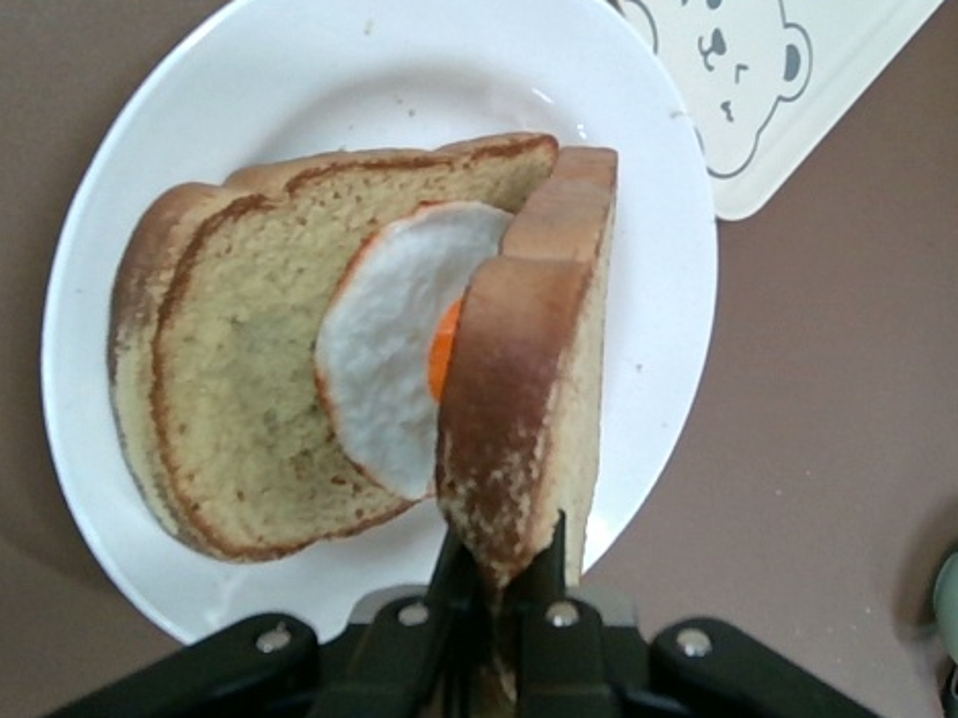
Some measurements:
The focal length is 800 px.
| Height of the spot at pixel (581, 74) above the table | 0.025 meters |
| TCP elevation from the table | 0.114 meters |
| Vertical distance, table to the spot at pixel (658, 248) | 0.023 meters |
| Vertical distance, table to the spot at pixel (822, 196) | 0.000 meters |
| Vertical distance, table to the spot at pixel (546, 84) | 0.020 meters |
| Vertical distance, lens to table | 0.234 meters |
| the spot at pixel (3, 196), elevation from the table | 0.000 meters |
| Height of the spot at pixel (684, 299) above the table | 0.027 meters |
